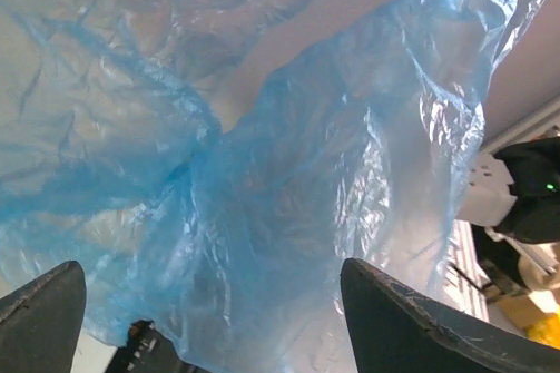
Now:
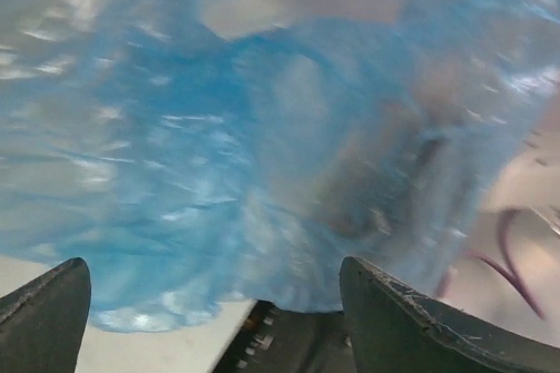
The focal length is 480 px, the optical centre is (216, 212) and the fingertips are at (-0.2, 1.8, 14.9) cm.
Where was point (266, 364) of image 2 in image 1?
[152, 365]
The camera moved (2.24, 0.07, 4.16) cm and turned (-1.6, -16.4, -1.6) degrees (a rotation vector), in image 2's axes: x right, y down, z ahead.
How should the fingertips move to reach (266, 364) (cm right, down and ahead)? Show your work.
Match in image 1: (152, 365)
Lens distortion: small
Without the rotation = (152, 365) rotated by (1.6, 16.4, 1.6) degrees = (286, 351)
Shift in x = 286 − 266 = 20 px
Pixels from centre = 286 − 216 = 70 px
Depth = (focal length × move right − pixels from centre × move ahead) / shift = (480 × 2.24 − 70 × 4.16) / 20 = (1075.2 − 291.2) / 20 = 784 / 20 = 39.2 cm
Right of the camera = (x − centre x) × depth / focal length = (266 − 216) × 39.2 / 480 = 4.1 cm
Down from the camera = (y − centre y) × depth / focal length = (364 − 212) × 39.2 / 480 = 12.4 cm
From the fingertips = (right, down, depth) − fingertips = (4.1, 12.4, 39.2) − (-0.2, 1.8, 14.9) = (4.3, 10.6, 24.3) cm
Between the fingers? no
